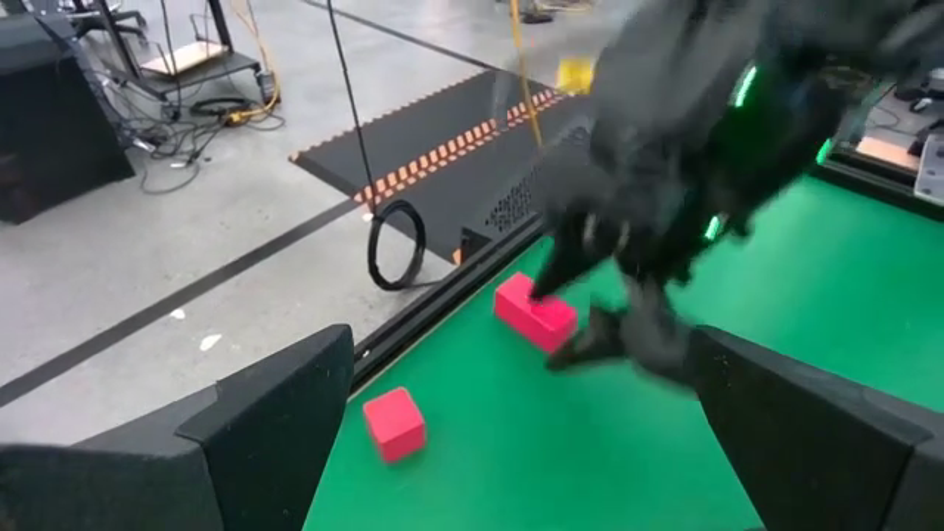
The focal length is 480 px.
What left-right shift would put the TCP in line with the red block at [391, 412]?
6.4 cm left
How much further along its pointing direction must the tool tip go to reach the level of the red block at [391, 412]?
15.7 cm
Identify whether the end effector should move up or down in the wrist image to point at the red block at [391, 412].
Down
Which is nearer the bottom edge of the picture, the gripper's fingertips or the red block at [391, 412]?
The red block at [391, 412]
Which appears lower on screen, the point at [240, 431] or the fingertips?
The point at [240, 431]
